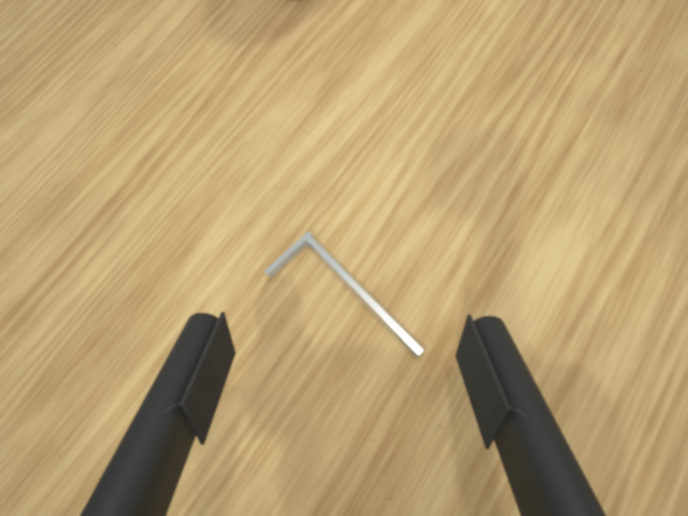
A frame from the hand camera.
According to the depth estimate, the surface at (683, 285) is 11.7 cm from the camera.
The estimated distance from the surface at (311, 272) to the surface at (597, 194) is 12.2 cm.
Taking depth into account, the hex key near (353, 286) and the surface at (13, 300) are 17.6 cm apart.
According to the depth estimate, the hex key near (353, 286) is 13.4 cm from the camera.
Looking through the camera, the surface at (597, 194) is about 13.4 cm away.
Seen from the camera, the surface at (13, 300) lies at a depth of 16.8 cm.
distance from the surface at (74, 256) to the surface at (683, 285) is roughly 26.6 cm
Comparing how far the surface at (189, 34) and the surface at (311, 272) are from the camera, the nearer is the surface at (311, 272).
